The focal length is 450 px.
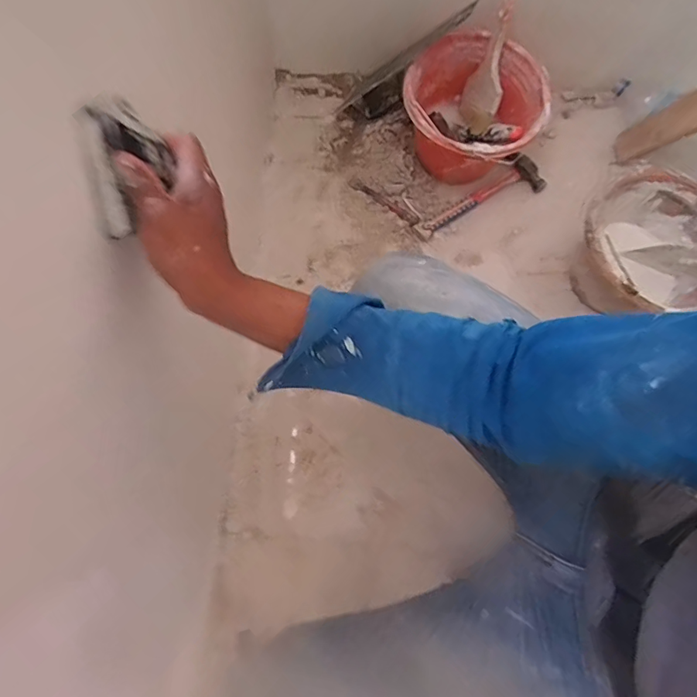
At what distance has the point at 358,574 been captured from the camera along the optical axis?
2.529 feet

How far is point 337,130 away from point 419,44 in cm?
22.0

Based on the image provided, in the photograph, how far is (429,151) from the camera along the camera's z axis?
2.892ft

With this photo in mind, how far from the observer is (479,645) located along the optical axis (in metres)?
0.455

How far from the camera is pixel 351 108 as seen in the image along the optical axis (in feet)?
3.143

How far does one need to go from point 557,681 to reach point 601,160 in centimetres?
94.5

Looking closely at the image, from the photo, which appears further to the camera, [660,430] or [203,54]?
[203,54]

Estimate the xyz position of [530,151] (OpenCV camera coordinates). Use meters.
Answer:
(0.386, -0.418, 0.964)

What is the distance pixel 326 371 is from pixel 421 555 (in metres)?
0.542

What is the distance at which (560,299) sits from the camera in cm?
84.7

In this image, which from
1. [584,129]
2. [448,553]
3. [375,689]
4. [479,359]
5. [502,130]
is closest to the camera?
[479,359]

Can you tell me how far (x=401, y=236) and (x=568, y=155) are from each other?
1.356ft

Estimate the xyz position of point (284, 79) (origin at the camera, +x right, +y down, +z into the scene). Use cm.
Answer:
(-14.1, -58.8, 99.5)

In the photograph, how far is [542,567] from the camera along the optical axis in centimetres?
45.4

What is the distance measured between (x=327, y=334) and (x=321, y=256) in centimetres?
56.7

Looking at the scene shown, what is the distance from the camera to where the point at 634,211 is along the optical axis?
80.2cm

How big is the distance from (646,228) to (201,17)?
2.985 ft

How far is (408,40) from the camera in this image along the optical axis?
2.885 ft

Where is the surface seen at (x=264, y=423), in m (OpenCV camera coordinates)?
(-0.149, 0.133, 0.803)

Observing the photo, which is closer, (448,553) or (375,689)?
(375,689)

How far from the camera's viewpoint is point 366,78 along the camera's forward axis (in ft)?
3.199

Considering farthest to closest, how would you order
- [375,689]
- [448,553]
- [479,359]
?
[448,553] > [375,689] > [479,359]

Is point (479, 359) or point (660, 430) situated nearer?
point (660, 430)
